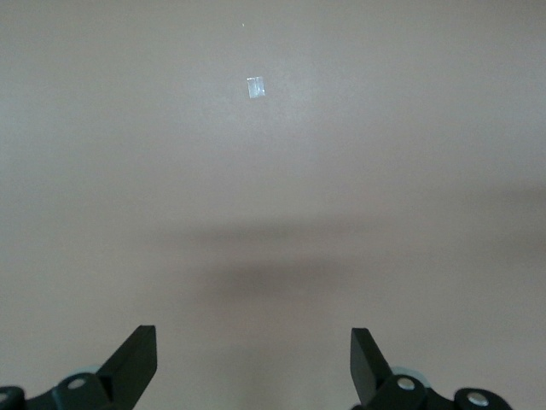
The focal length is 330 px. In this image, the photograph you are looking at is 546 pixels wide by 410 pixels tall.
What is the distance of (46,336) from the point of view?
1.944 feet

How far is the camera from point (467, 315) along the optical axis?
587 millimetres

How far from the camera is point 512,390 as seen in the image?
0.614m

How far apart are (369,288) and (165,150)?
41.7 cm

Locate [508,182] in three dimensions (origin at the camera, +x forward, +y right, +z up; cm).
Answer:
(54.4, 38.6, 4.4)

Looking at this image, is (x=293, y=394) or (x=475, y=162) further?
(x=293, y=394)

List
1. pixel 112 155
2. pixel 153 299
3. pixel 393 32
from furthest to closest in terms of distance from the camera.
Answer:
pixel 153 299
pixel 112 155
pixel 393 32

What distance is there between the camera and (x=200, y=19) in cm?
49.8

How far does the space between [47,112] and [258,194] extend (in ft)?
1.180

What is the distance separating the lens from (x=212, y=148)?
1.750 ft

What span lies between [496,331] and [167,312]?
23.37 inches

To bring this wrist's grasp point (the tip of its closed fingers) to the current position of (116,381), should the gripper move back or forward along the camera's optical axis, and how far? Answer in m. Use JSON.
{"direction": "back", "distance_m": 0.049}

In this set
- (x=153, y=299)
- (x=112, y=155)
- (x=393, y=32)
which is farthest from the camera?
(x=153, y=299)

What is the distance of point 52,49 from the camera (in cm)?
50.5

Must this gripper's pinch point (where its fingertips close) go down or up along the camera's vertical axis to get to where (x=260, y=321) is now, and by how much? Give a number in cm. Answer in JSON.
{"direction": "down", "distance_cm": 13.9}

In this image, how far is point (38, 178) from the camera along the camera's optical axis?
541 millimetres

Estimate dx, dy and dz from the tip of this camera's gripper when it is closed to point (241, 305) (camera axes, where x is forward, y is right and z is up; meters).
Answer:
(0.418, -0.051, -0.108)

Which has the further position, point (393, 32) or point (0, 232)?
point (0, 232)

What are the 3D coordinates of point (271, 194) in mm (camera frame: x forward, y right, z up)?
(547, -7, 24)

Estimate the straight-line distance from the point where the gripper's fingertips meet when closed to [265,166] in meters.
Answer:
0.397

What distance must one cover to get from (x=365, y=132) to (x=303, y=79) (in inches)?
5.12

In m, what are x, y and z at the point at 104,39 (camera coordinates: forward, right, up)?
(0.503, -0.263, 0.259)

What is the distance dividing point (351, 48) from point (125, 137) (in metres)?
0.383

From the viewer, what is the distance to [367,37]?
1.650 feet

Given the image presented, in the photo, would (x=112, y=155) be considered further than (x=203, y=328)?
No

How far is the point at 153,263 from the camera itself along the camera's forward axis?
1.864 feet

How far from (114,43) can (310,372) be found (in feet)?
2.122
